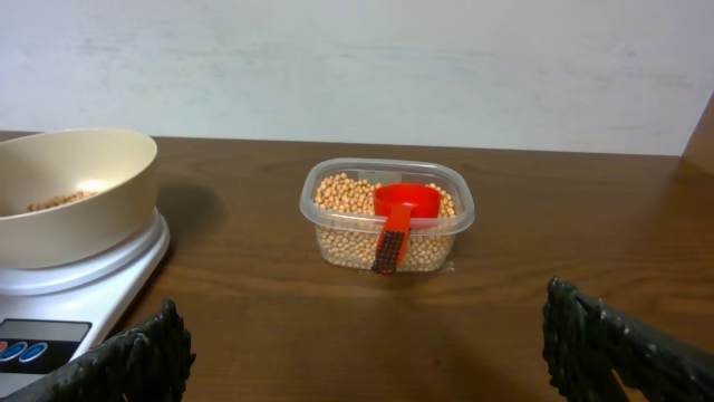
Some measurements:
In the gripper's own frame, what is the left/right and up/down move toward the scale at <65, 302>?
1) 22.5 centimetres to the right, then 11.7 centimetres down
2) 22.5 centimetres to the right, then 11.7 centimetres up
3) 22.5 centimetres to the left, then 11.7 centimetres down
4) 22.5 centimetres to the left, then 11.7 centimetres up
3
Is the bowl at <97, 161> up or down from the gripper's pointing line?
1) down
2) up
1
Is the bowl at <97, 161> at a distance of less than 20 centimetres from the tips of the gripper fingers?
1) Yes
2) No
2
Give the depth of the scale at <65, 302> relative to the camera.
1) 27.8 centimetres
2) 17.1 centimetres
1
